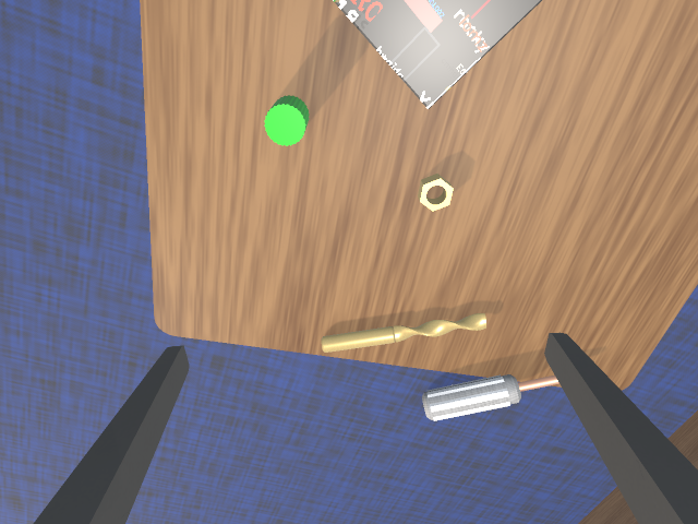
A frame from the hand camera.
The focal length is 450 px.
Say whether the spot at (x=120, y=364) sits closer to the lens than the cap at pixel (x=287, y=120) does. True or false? false
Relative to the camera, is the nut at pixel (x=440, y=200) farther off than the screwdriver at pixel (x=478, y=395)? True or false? false
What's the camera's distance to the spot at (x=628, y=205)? 29.5 cm
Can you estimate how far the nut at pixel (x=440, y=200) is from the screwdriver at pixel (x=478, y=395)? 16.6 cm
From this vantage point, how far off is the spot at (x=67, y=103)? 26.1 cm
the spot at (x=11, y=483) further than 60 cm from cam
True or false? false
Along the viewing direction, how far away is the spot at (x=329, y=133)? 27.1 cm
